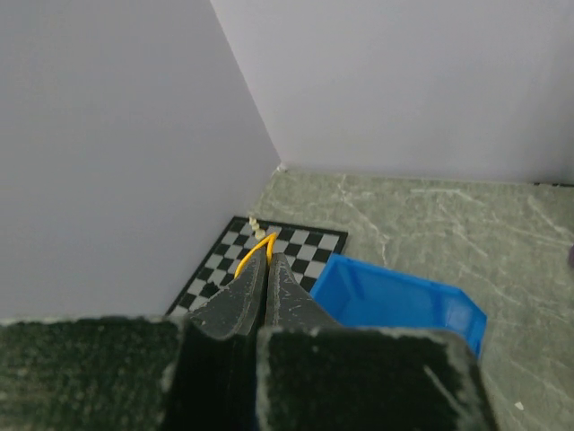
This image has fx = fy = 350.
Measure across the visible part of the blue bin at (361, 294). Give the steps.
Real span: about 24.9 cm
Opposite edges: (314, 282), (484, 329)
Apparent span = sqrt((484 - 314)^2 + (329 - 282)^2) = 176 px
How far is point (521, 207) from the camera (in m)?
0.658
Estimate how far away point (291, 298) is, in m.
0.093
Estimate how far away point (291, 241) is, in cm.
77.2
